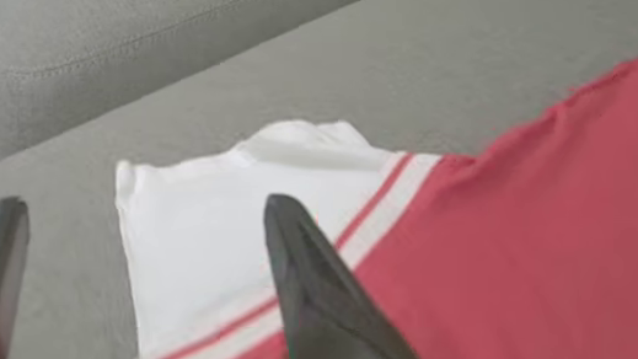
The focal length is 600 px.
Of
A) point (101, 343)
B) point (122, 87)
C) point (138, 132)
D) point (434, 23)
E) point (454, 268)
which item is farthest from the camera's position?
point (122, 87)

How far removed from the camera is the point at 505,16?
41.7 centimetres

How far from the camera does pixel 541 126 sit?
11.95 inches

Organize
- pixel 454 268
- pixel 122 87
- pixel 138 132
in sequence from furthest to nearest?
pixel 122 87, pixel 138 132, pixel 454 268

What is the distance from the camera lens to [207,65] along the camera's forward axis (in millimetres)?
518

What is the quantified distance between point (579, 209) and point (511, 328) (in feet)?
0.23

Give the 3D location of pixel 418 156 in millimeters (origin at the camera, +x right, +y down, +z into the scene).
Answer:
(40, -10, 275)

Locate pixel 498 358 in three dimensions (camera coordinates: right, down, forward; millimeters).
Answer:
(58, 60, 225)

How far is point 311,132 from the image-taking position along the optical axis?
0.960 feet

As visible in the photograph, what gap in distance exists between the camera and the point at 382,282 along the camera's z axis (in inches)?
9.30

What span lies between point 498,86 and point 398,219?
128mm

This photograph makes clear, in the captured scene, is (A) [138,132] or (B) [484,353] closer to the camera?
(B) [484,353]

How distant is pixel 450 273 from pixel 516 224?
0.137 ft

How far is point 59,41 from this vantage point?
458mm

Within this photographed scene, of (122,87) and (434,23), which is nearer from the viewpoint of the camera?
(434,23)

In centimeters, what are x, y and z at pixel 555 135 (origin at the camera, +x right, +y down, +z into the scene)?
(10.3, -2.0, 30.9)

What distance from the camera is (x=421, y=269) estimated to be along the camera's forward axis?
24.4 centimetres

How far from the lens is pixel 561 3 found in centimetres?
43.2

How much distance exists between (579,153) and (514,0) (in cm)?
16.5

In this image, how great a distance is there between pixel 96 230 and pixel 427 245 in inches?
5.43

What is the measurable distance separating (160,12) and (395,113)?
26.2 centimetres

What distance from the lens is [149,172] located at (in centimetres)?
28.3

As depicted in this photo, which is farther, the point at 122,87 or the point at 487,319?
the point at 122,87
